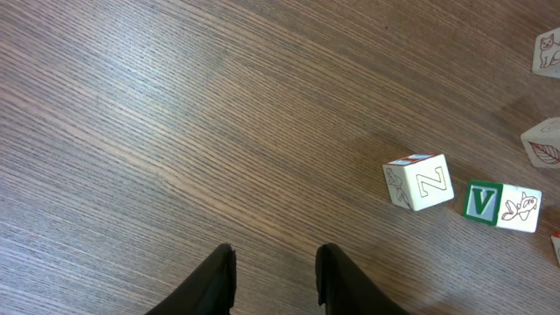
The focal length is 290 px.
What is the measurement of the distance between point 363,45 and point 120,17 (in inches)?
6.58

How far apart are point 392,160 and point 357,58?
0.259 feet

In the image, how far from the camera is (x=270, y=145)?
0.20m

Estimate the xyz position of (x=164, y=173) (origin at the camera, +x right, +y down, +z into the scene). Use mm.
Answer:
(-78, 10, 189)

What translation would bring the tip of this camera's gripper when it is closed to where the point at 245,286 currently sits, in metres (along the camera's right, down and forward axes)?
(-0.024, 0.055, 0.101)

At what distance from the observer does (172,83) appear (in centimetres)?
18.9

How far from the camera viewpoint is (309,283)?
0.665 feet

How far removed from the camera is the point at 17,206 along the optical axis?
0.18 m

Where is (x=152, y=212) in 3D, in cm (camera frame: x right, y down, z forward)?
(-8.5, 3.6, 18.8)

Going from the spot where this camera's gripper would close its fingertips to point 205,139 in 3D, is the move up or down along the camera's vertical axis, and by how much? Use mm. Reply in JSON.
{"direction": "up", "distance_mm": 46}

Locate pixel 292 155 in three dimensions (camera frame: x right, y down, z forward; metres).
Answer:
(0.008, -0.002, 0.200)

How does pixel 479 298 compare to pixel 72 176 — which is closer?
pixel 72 176

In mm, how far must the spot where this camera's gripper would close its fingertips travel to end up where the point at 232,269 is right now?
15

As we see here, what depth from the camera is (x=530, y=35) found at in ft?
0.73

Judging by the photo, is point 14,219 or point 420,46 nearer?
point 14,219

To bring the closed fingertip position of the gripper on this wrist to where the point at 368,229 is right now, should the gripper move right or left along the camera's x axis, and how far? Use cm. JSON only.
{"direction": "right", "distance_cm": 6.5}

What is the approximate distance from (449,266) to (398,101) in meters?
0.13

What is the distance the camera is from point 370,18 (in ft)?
0.68

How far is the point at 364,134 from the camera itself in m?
0.21

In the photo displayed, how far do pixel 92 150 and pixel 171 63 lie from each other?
0.251ft

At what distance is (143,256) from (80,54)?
0.14m

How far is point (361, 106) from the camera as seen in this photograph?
8.12 inches

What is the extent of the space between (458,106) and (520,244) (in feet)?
0.40

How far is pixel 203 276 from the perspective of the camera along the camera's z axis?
6.9 cm

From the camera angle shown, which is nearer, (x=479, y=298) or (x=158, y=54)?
(x=158, y=54)
